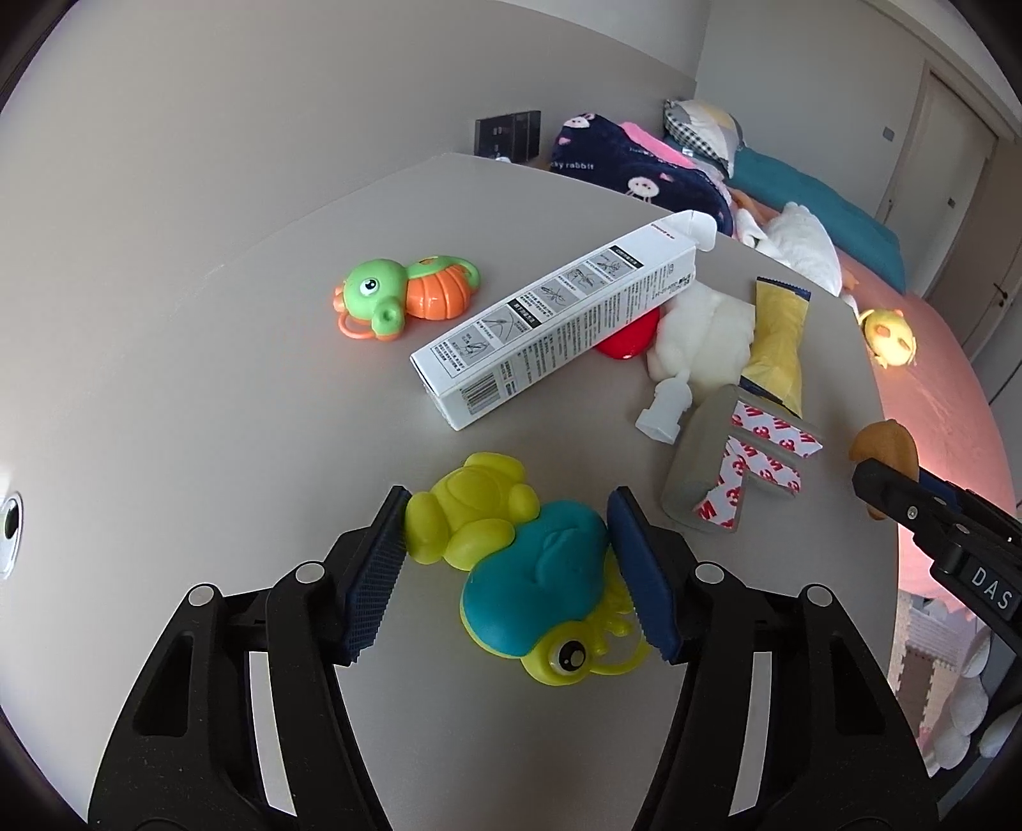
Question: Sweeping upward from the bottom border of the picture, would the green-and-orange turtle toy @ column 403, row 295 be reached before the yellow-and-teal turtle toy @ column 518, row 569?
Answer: no

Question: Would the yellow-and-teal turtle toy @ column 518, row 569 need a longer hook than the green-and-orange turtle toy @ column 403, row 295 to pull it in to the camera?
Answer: no

